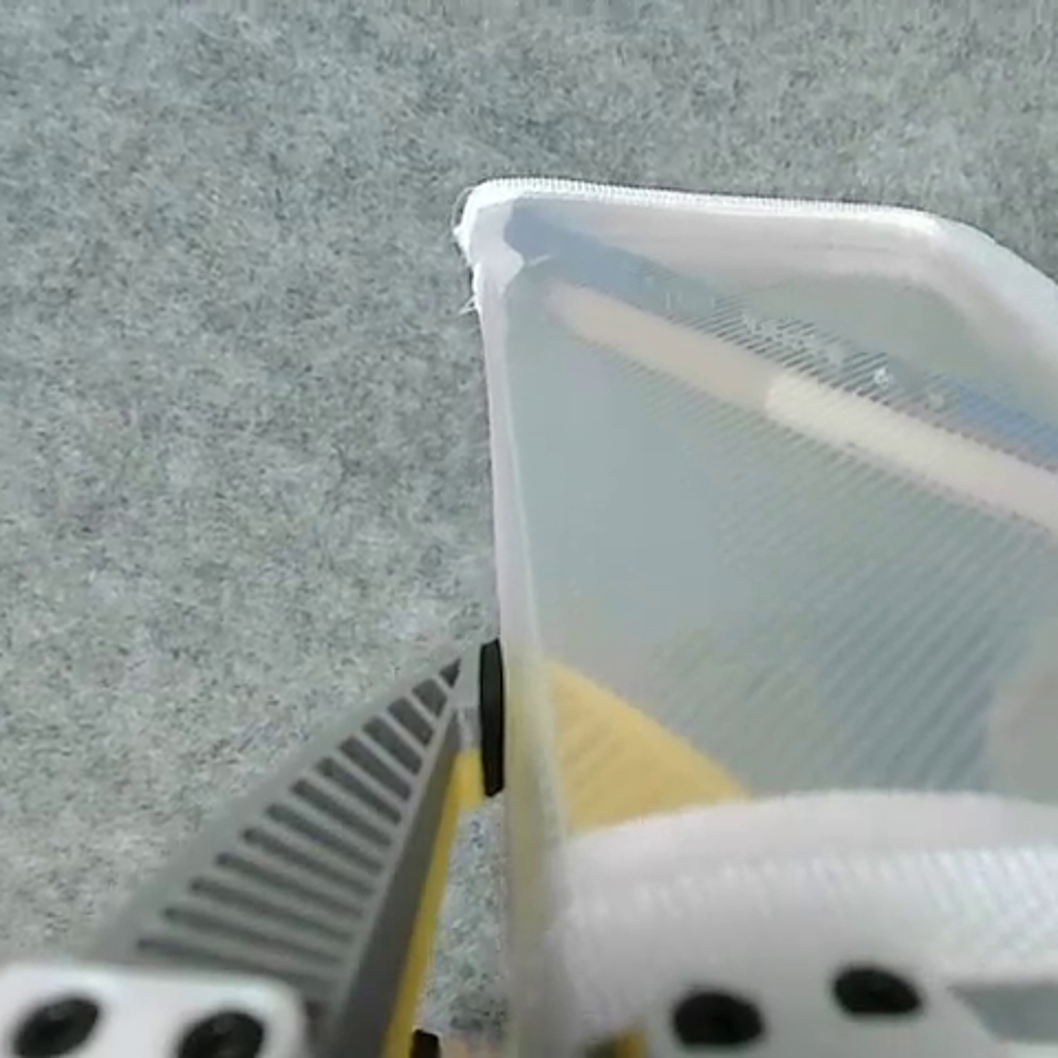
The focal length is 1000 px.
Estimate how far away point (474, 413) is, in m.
0.252
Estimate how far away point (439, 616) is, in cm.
25.8
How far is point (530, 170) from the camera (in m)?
0.244
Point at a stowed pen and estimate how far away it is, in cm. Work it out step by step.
Pixel: (931, 428)
Opposite edges: (834, 449), (875, 351)
Apparent size = sqrt((875 - 834)^2 + (449 - 351)^2) = 106 px
Actual size ≈ 2.8 cm
Distance from the camera = focal length * actual size / apparent size = 1000 * 2.8 / 106 = 26.4 cm
